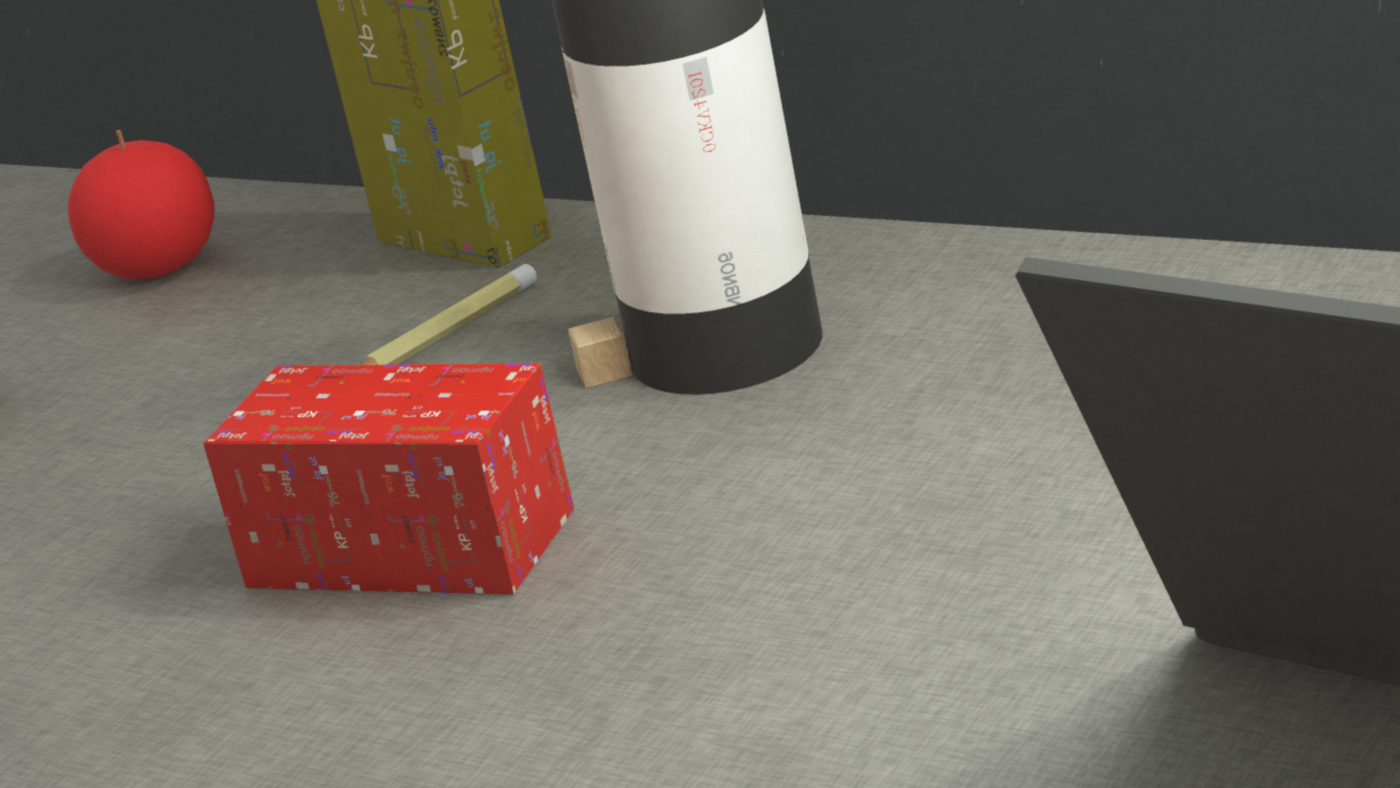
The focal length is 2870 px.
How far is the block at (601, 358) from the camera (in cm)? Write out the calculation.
Actual span: about 2.8 cm
Endpoints: (592, 322), (608, 382)
Span in the image = sqrt((608 - 592)^2 + (382 - 322)^2) = 62 px
Depth = focal length * actual span / span in the image = 2870 * 2.8 / 62 = 129.6 cm
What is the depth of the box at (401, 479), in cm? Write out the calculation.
Actual span: about 14.2 cm
Endpoints: (214, 481), (566, 478)
Span in the image = sqrt((566 - 214)^2 + (481 - 478)^2) = 352 px
Depth = focal length * actual span / span in the image = 2870 * 14.2 / 352 = 115.8 cm
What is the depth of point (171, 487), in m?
1.272
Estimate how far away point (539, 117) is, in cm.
172.7
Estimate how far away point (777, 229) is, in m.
1.238
